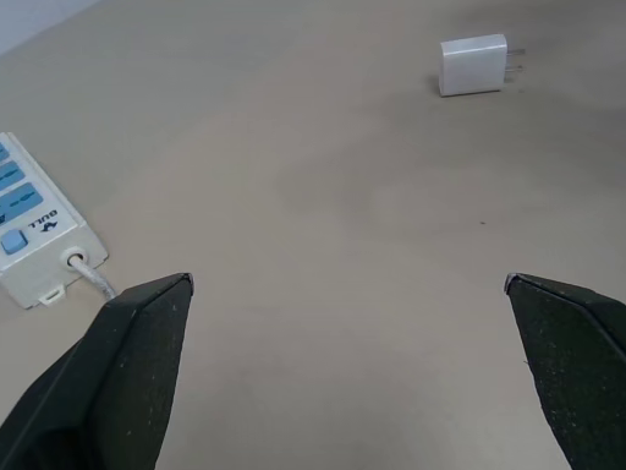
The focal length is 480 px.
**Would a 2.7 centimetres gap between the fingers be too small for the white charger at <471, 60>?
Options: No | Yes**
Yes

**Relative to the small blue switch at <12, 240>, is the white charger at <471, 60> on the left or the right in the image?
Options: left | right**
right

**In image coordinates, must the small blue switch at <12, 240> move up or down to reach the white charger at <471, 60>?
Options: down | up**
up

